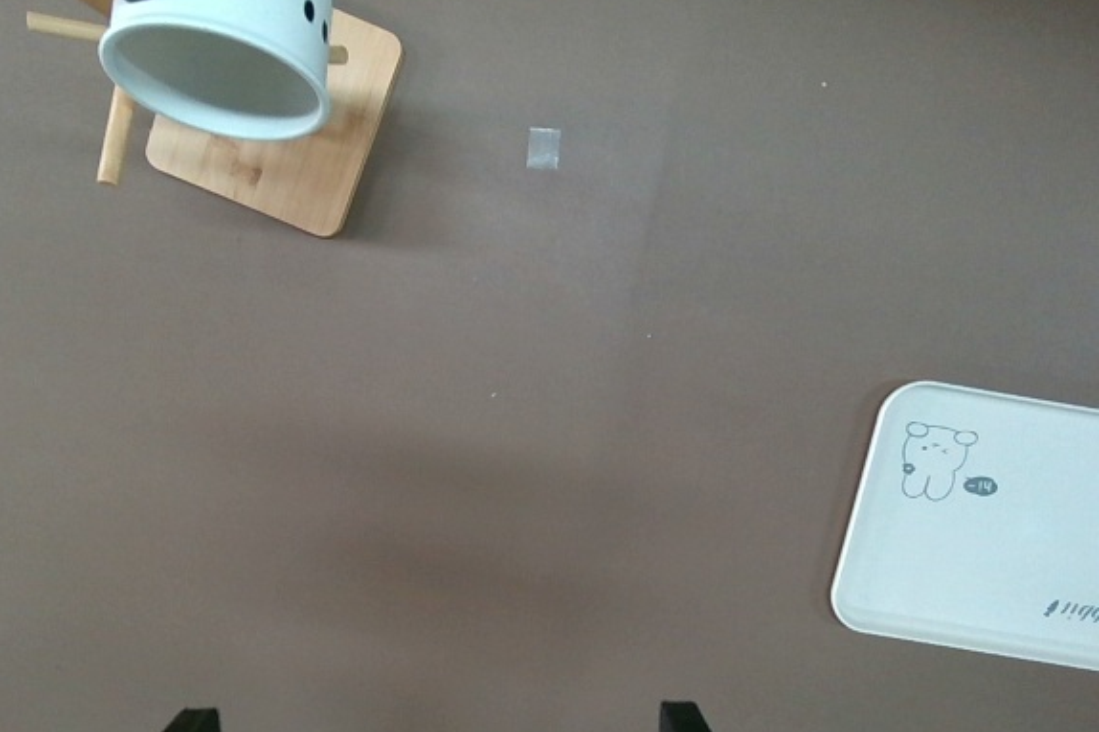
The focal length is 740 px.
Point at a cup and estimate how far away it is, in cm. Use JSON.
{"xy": [203, 75], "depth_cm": 36.1}
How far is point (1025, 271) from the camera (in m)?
0.577
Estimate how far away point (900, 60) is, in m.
0.550
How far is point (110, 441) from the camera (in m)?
0.629
